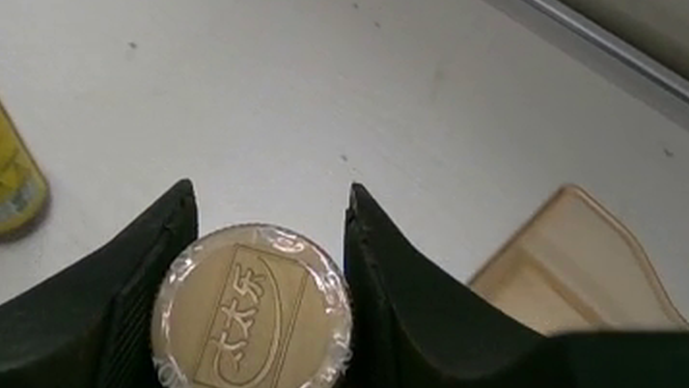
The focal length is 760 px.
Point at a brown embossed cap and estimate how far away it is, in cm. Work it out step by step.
Location: (251, 323)
Endpoints: (153, 331), (350, 331)
Size in the image = 350 - 153 = 197 px
Actual size: about 2.6 cm
Distance = focal length * actual size / size in the image = 760 * 2.6 / 197 = 10.0 cm
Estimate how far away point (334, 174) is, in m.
0.40
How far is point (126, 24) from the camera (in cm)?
43.6
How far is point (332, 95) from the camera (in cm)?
42.1
